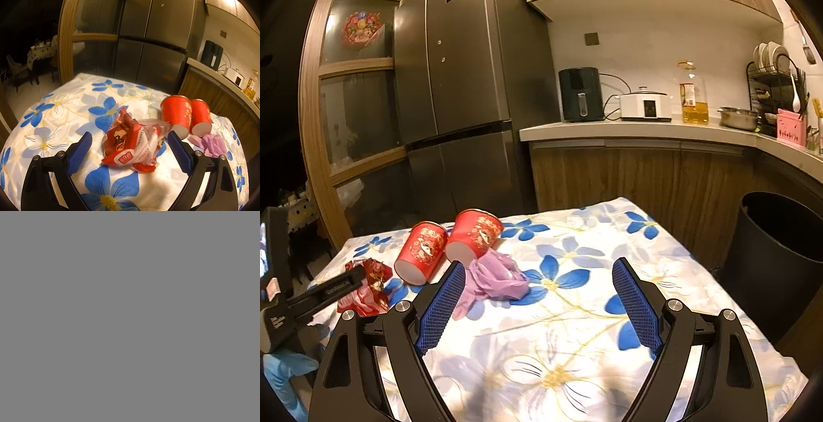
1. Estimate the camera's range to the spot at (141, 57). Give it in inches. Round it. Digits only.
31
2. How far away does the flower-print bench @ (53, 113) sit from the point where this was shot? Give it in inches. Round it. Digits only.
7
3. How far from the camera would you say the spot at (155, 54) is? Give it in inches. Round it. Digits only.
28
